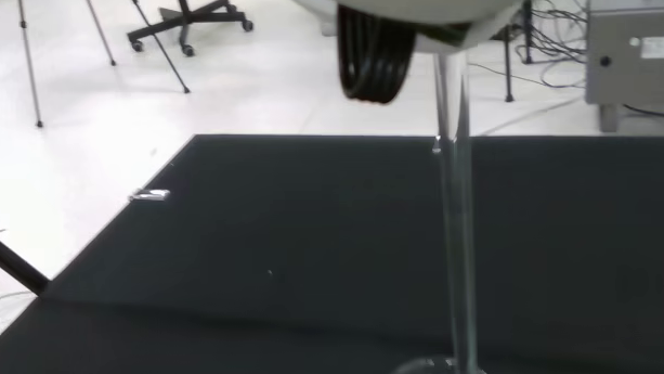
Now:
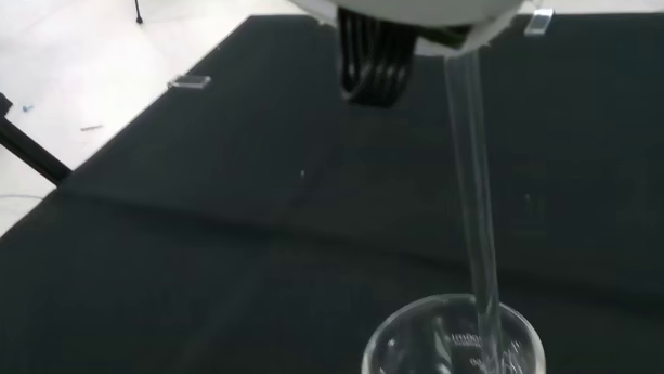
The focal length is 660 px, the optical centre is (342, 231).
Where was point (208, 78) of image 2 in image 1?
[167, 191]
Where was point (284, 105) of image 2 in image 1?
[243, 214]
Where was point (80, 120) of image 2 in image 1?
out of view
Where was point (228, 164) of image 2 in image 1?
[201, 266]
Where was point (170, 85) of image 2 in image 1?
[131, 198]
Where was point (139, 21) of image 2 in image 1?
[39, 125]
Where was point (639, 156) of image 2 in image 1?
[536, 248]
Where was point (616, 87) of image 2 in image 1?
[512, 194]
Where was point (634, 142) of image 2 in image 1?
[531, 237]
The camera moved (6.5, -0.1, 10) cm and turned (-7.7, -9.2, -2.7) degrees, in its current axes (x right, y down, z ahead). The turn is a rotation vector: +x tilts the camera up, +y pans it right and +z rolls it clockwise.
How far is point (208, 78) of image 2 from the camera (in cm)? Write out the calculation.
In image 1: (167, 191)
Lens distortion: small
Corrected for the turn = (167, 191) rotated by (7.7, 9.2, 2.7) degrees = (279, 97)
Disparity in x = 279 − 208 = 71 px
Pixels from centre = 279 − 342 = -63 px
Depth = (focal length × move right − pixels from centre × move ahead) ÷ disparity = (660 × 6.5 − (-63) × 10) ÷ 71 = (4290 − (-630)) ÷ 71 = 4920 ÷ 71 = 69.3 cm
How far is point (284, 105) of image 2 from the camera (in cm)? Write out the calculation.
In image 1: (243, 214)
Lens distortion: small
Corrected for the turn = (243, 214) rotated by (7.7, 9.2, 2.7) degrees = (352, 123)
Disparity in x = 352 − 284 = 68 px
Pixels from centre = 352 − 342 = 10 px
Depth = (focal length × move right − pixels from centre × move ahead) ÷ disparity = (660 × 6.5 − 10 × 10) ÷ 68 = (4290 − 100) ÷ 68 = 4190 ÷ 68 = 61.6 cm
